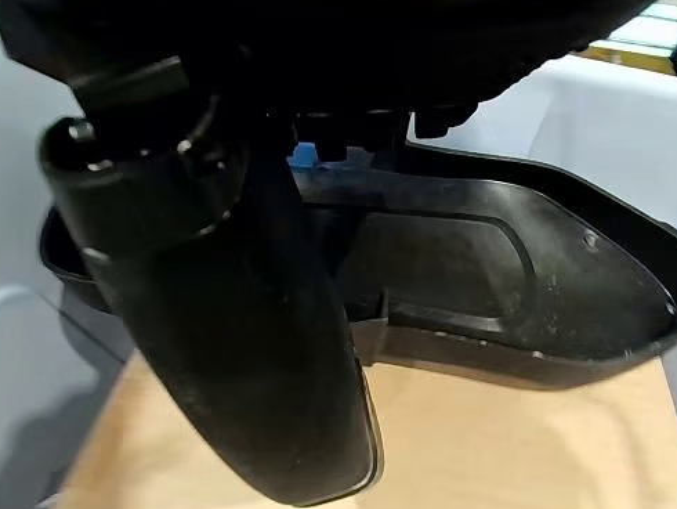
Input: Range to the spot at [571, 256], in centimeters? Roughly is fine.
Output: That's 20 centimeters.
